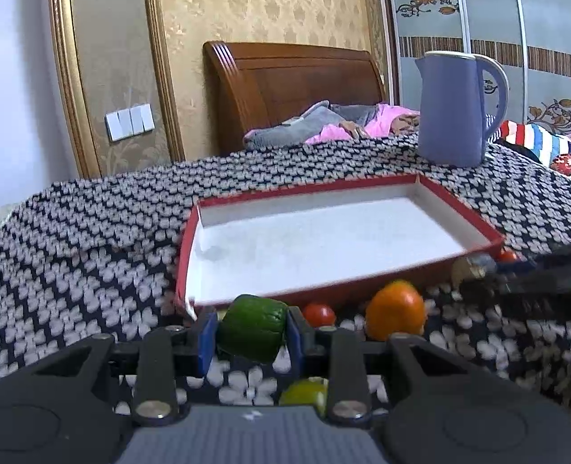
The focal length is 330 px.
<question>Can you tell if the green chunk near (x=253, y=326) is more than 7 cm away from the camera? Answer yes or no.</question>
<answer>yes</answer>
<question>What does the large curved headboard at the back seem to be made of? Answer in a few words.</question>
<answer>Dark brown wood</answer>
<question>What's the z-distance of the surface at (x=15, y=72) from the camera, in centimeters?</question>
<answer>From where the picture was taken, the surface at (x=15, y=72) is about 65.6 cm away.</answer>
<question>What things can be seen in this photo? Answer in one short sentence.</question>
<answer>A red-rimmed white tray, a blue-grey pitcher, several round fruit-like items, a flower-patterned surface, a headboard, a pile of cloth, wall switches and black gripper parts are in view.</answer>
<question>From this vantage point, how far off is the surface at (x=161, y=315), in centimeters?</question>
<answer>The distance between the lens and the surface at (x=161, y=315) is 27.3 cm.</answer>
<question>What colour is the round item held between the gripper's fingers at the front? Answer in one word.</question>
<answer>Green</answer>
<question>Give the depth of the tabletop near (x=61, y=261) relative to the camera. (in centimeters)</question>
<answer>The z-distance from the camera to the tabletop near (x=61, y=261) is 36.4 cm.</answer>
